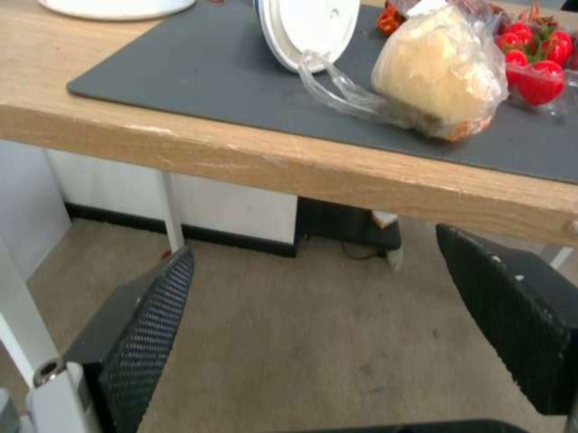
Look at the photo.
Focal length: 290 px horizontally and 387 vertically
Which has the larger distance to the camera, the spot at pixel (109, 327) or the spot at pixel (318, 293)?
spot at pixel (318, 293)

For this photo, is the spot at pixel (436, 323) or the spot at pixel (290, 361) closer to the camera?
spot at pixel (290, 361)

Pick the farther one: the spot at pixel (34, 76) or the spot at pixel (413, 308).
spot at pixel (413, 308)

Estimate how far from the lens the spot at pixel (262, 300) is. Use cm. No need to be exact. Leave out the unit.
100

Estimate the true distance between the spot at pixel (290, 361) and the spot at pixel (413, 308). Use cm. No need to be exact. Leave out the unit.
48

